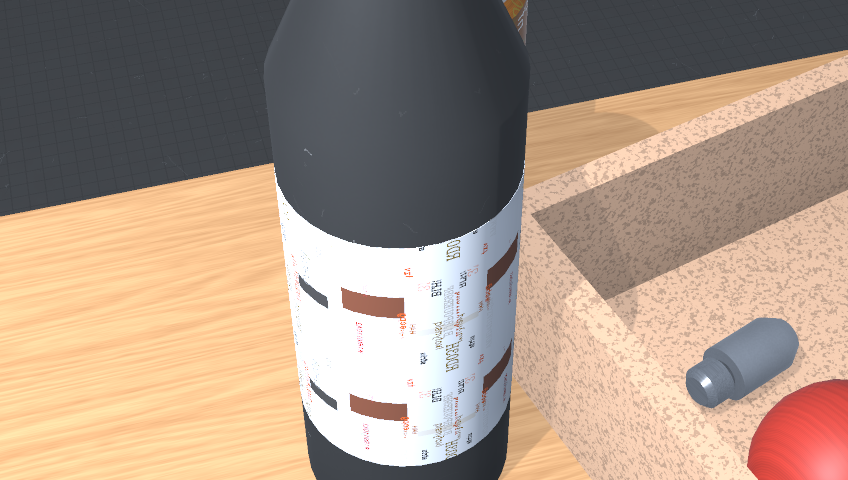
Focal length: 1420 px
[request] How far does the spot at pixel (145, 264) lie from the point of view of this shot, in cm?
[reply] Roughly 60.5 cm
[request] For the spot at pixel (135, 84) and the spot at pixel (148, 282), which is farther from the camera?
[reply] The spot at pixel (135, 84)
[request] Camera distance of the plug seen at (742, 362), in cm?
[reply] Roughly 53.6 cm
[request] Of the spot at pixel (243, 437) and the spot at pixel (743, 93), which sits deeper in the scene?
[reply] The spot at pixel (743, 93)
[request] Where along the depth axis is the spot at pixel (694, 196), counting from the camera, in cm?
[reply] Roughly 56.8 cm
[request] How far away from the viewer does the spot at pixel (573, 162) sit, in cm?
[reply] Roughly 64.6 cm
